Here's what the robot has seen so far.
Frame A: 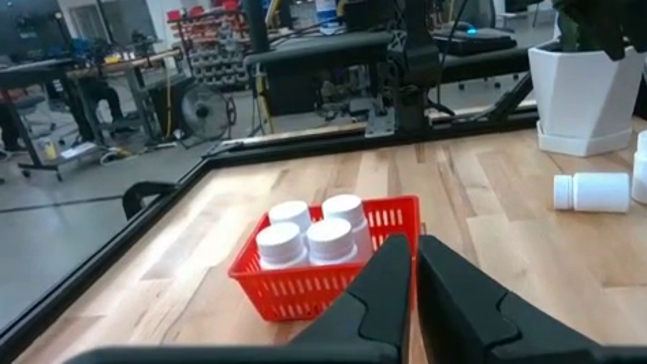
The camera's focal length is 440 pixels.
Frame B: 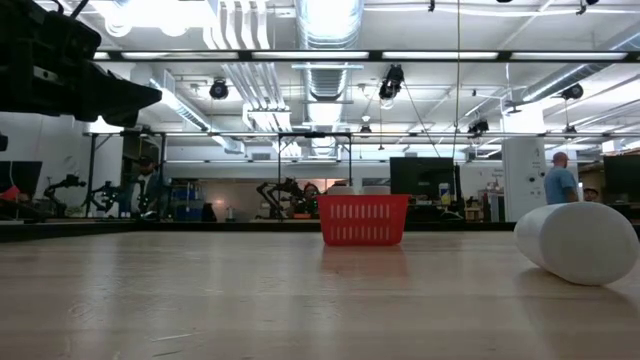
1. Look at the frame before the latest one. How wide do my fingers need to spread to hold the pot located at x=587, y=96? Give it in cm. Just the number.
12.0
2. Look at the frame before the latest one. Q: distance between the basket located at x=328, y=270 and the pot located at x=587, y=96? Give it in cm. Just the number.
41.2
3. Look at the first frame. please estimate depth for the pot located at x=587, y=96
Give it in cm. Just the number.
55.0
